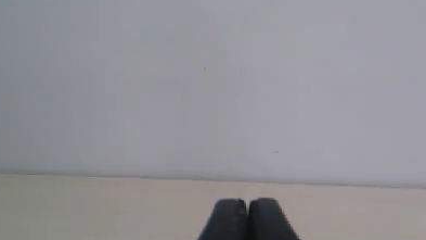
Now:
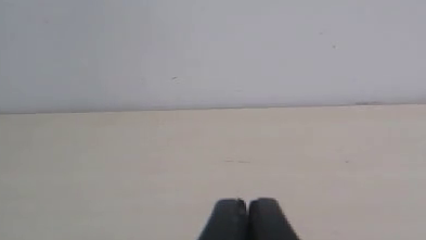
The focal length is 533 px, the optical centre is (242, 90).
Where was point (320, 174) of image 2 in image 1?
out of view
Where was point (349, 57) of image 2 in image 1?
out of view
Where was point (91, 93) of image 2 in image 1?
[197, 163]
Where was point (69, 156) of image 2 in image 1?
[177, 225]
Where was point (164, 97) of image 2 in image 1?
[265, 170]
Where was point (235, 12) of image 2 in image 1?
[340, 92]
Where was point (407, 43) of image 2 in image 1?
out of view
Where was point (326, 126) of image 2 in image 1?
out of view
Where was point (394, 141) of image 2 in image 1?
out of view
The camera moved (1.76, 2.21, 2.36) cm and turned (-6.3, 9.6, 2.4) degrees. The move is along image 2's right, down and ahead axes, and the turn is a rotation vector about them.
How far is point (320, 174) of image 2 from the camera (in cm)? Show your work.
In image 1: out of view, so can't triangulate
Depth ≈ 56.9 cm
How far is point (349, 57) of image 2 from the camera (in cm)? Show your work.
In image 1: out of view, so can't triangulate
Depth ≈ 70.8 cm
